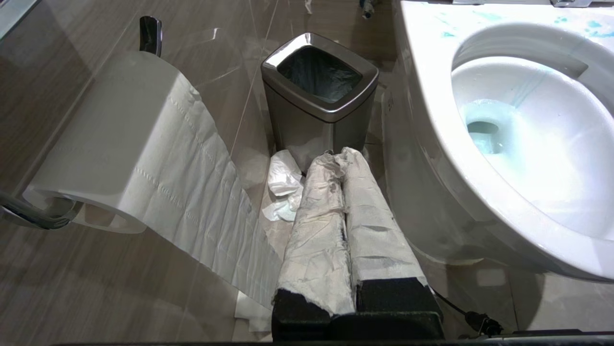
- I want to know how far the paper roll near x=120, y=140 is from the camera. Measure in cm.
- 16.9 cm.
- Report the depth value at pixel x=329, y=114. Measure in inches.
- 23.6 in.
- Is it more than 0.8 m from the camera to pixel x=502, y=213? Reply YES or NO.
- NO.
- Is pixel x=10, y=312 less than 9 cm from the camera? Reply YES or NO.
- NO.
